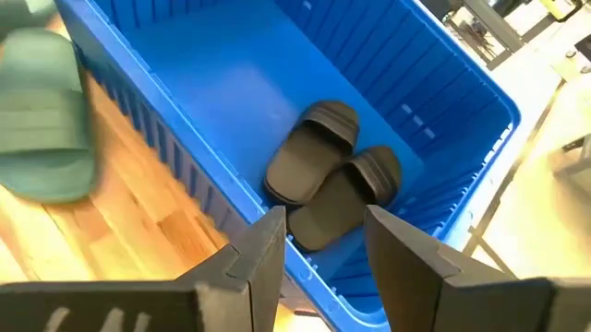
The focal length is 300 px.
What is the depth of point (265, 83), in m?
0.552
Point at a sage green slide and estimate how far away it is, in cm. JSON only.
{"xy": [48, 167], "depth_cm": 35.0}
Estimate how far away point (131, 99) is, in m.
0.364
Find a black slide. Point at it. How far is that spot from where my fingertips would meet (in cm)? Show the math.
Where the fingertips would meet: pixel (329, 218), depth ≈ 10.9 cm
Black slide: pixel (319, 146), depth ≈ 50.2 cm
Forward = object depth - fingertip depth = 50.2 - 10.9 = 39.3 cm
Right of the fingertips ≈ 2.1 cm
Down from the fingertips ≈ -5.4 cm
Total distance = sqrt(forward^2 + right^2 + down^2) = sqrt(39.3^2 + 2.1^2 + (-5.4)^2) = 39.7 cm
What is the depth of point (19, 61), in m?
0.374
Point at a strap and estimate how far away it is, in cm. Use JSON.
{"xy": [43, 120], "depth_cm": 34.3}
